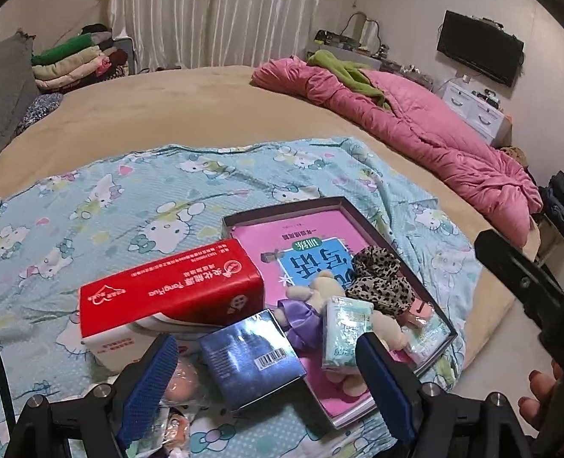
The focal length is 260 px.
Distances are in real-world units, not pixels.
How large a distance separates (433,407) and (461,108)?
2300 mm

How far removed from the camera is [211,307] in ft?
0.711

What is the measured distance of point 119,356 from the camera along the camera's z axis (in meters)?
0.184

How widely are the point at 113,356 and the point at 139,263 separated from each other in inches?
6.60

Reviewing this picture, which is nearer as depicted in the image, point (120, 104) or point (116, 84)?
point (120, 104)

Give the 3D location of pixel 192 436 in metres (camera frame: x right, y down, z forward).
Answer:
(-0.086, 0.199, 0.185)

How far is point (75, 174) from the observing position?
1.468ft

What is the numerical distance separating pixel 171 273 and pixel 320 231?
0.261 m

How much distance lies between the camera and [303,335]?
0.251m

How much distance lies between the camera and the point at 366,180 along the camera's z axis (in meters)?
0.585

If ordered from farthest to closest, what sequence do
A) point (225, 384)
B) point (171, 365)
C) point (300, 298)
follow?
point (300, 298)
point (225, 384)
point (171, 365)

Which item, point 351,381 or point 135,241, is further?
point 135,241

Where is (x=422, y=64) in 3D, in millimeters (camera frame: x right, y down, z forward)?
(1393, -1685, 1954)

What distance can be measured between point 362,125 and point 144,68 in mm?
2345

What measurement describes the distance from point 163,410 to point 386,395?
21.2cm

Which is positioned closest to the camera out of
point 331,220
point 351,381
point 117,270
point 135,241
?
point 351,381

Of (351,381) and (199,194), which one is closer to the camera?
(351,381)

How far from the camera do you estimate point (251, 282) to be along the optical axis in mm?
231

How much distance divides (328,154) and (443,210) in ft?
1.073

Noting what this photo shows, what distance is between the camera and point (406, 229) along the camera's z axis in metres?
0.480

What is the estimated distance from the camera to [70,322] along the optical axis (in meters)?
0.236

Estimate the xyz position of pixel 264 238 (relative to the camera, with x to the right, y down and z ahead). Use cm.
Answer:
(-2.6, 1.4, 38.4)

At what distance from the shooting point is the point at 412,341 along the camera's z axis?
0.897ft
